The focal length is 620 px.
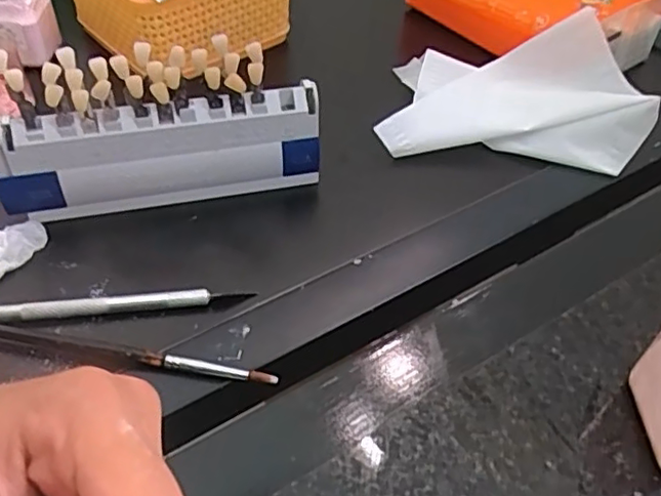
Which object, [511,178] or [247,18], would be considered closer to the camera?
[511,178]

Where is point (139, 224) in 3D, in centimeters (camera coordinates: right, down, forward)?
(-11.1, -1.3, 35.5)

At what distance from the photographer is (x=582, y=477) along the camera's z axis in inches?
7.31

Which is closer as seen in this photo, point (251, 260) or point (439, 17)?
point (251, 260)

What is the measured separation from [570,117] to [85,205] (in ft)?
1.01

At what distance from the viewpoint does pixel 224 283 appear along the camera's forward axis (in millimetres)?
320

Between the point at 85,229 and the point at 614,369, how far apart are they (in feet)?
0.92

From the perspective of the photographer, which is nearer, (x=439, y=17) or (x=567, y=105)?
(x=567, y=105)

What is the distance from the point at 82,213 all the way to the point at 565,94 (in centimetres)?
31.7

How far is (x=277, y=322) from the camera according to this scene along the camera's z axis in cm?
30.4

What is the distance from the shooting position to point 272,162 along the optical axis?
0.37m

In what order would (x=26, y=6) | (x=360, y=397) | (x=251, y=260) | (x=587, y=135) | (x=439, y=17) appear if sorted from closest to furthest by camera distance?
1. (x=360, y=397)
2. (x=251, y=260)
3. (x=587, y=135)
4. (x=26, y=6)
5. (x=439, y=17)

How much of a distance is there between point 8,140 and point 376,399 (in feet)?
0.78

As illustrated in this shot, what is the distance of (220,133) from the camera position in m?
0.35

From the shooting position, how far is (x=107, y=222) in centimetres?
35.3

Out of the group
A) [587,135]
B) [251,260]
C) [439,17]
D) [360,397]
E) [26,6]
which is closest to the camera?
[360,397]

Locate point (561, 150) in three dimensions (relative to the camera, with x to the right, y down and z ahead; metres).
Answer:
(0.150, -0.064, 0.403)

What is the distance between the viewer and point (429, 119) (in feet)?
1.31

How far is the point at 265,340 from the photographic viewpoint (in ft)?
0.97

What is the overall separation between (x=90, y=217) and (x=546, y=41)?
0.32 m

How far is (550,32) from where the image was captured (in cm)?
42.8

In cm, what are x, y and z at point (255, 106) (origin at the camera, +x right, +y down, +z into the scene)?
(-4.2, -8.0, 34.5)

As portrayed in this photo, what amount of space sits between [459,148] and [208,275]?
188mm
